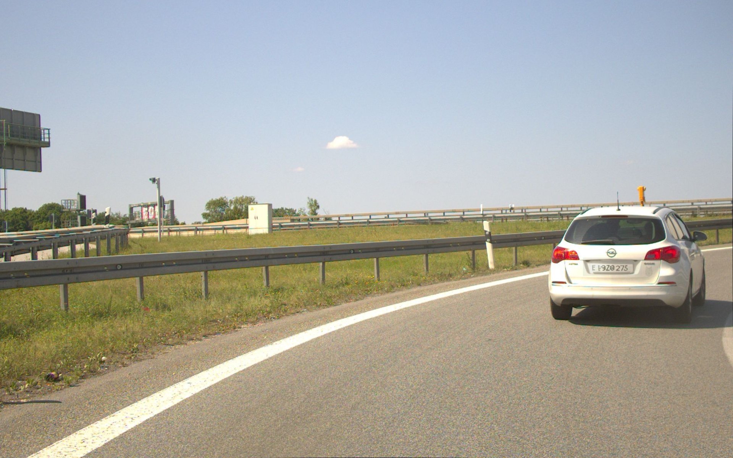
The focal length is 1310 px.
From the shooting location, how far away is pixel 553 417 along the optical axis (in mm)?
9848

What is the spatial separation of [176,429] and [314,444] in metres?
1.03

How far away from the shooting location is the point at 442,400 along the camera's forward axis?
34.1 ft

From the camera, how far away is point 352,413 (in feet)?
31.9

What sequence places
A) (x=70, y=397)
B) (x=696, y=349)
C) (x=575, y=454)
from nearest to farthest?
1. (x=575, y=454)
2. (x=70, y=397)
3. (x=696, y=349)

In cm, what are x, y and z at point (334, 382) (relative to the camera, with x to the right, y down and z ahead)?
(-26, 137, 1139)

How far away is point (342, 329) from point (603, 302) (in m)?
3.18

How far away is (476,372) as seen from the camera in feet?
40.1

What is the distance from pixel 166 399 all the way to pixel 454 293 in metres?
12.1

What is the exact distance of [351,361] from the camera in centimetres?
1288

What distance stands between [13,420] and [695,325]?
9.39 m

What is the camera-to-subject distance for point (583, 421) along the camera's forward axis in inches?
379

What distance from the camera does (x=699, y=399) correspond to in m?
10.8

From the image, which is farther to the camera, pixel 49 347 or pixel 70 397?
pixel 49 347

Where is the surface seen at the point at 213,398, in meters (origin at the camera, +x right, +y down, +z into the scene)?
(-1.20, 1.38, 10.46)

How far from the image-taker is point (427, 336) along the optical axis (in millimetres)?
15329

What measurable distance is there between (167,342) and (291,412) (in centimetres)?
463

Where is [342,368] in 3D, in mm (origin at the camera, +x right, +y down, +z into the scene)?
(-208, 1364, 12452)

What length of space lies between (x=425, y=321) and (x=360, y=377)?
212 inches

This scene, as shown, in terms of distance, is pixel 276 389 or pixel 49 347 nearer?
pixel 276 389

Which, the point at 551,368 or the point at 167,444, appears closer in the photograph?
the point at 167,444

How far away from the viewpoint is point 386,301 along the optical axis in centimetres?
2030

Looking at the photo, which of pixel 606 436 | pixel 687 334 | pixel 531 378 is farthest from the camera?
pixel 687 334
